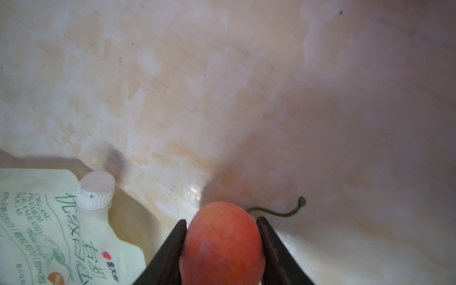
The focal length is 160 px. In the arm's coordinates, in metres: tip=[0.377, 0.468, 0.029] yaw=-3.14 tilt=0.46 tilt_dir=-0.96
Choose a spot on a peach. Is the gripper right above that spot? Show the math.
Peach: at (222, 244)
Where the gripper would land: (220, 227)
Error right in the picture ≈ 0.008 m
Error up in the picture ≈ 0.010 m (measured in the arm's xy plane; from this camera angle, the point appears below the landing spot)
Picture right, in the arm's axes = (cos(yaw), sin(yaw)) = (cos(-3.14), sin(-3.14)) = (-1.000, -0.002)
Picture up, in the arm's axes = (-sin(yaw), cos(yaw)) = (0.002, -1.000)
Move = error right · picture right + error up · picture up = 0.008 · (-1.000, -0.002) + 0.010 · (0.002, -1.000) = (-0.008, -0.010) m
New position = tip + move = (0.377, 0.468) + (-0.008, -0.010) = (0.369, 0.458) m
Distance to move = √((-0.008)² + (-0.010)²) = 0.013 m
Lined up (within 0.02 m)? 0.013 < 0.02, so yes
